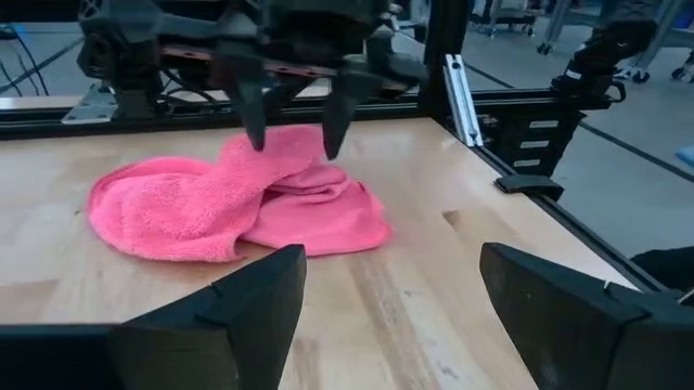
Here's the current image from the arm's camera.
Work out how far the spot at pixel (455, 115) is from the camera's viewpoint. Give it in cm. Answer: 40.9 centimeters.
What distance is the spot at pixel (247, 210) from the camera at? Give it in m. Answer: 0.274 meters.
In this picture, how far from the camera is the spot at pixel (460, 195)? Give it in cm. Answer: 33.7 centimeters.
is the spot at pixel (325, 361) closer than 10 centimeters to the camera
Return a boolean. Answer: False
